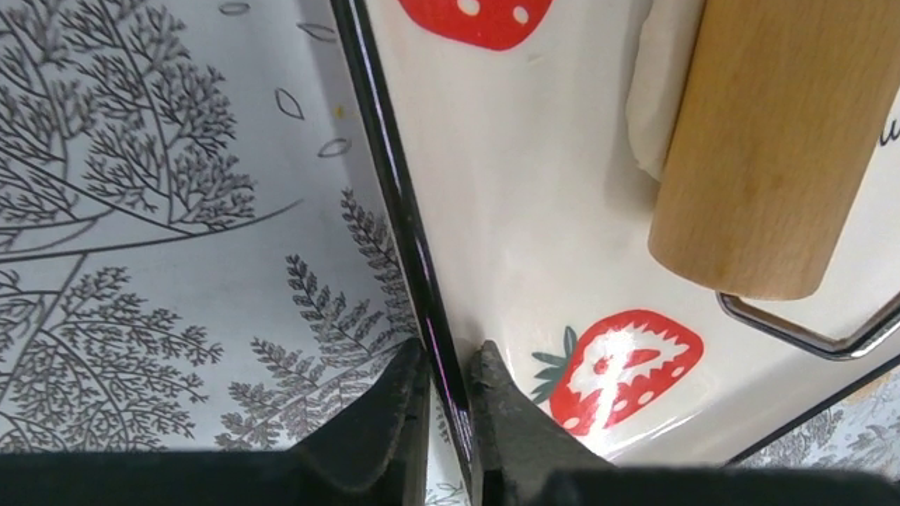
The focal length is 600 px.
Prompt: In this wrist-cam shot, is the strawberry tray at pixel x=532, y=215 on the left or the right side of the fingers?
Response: right

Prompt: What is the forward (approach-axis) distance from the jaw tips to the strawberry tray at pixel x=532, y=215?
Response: 2.4 cm

